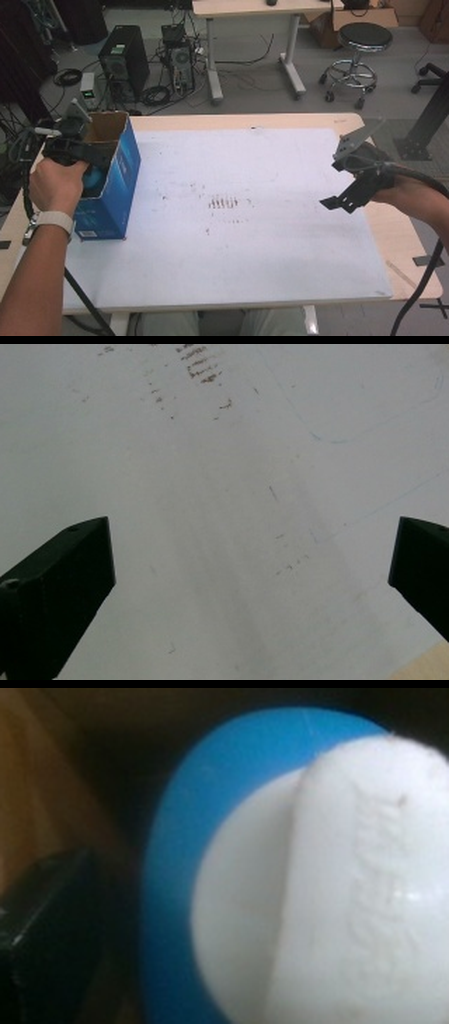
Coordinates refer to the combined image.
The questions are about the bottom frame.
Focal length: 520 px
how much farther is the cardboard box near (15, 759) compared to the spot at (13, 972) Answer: Around 4.4 centimetres deeper.
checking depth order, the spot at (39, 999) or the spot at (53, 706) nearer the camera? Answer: Looks like the spot at (39, 999).
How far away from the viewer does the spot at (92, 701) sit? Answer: 13.7 centimetres.
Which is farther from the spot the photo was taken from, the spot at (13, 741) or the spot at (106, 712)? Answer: Farther: the spot at (106, 712)
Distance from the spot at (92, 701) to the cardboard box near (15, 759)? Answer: Straight line: 3.6 centimetres.
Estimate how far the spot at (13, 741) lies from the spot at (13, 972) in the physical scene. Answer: Estimated: 6.0 centimetres.
